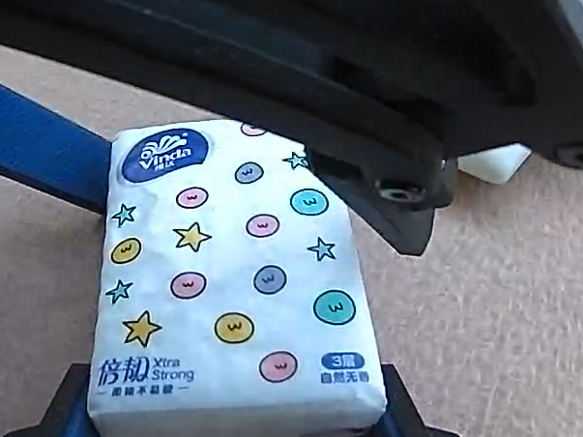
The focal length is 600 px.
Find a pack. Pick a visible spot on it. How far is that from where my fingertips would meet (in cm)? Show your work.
Where the fingertips would meet: at (236, 388), depth ≈ 12.9 cm
Pack: at (229, 296), depth ≈ 11.0 cm
Ahead = object depth − fingertip depth = 11.0 − 12.9 = -1.9 cm
Right of the fingertips ≈ -0.1 cm
Down from the fingertips ≈ -2.3 cm
Total distance = √(ahead² + right² + down²) = √((-1.9)² + (-0.1)² + (-2.3)²) = 3.0 cm
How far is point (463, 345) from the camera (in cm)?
12.4
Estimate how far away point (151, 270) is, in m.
0.12
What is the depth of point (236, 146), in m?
0.13
